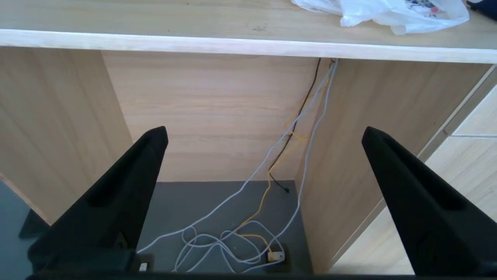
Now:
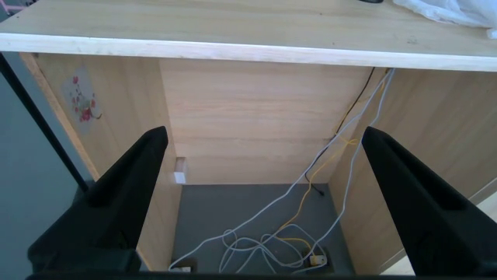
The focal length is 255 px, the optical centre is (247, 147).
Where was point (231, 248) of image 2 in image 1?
[189, 244]
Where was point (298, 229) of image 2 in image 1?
[259, 225]
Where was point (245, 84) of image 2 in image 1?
[192, 80]
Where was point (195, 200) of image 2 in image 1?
[159, 196]
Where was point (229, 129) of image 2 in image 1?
[184, 125]
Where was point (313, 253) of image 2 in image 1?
[270, 249]
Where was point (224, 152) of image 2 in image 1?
[184, 148]
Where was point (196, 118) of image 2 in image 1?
[149, 114]
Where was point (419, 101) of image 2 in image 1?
[355, 94]
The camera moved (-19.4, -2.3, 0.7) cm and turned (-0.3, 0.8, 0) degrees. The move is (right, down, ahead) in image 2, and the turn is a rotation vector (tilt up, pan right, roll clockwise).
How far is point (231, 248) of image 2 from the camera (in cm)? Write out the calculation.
In image 1: (189, 244)
Lens distortion: small
Without the rotation = (189, 244) rotated by (0.3, -0.8, 0) degrees = (185, 243)
Disparity in x = 185 - 231 = -46 px
Pixels from centre = 185 - 247 = -62 px
Depth = (focal length * move right - pixels from centre * move ahead) / disparity = (255 * (-19.4) - (-62) * 0.7) / (-46) = (-4947 - (-43.4)) / (-46) = -4903.6 / (-46) = 106.6 cm
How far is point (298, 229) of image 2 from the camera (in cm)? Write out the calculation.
In image 1: (259, 225)
Lens distortion: small
Without the rotation = (259, 225) rotated by (0.3, -0.8, 0) degrees = (255, 223)
Disparity in x = 255 - 298 = -43 px
Pixels from centre = 255 - 247 = 8 px
Depth = (focal length * move right - pixels from centre * move ahead) / disparity = (255 * (-19.4) - 8 * 0.7) / (-43) = (-4947 - 5.6) / (-43) = -4952.6 / (-43) = 115.2 cm
